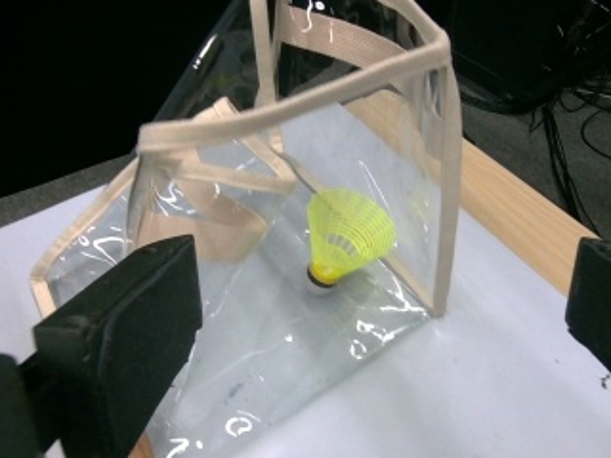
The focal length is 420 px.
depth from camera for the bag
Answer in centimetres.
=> 15.9 cm
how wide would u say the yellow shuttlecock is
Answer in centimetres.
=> 6.2 cm
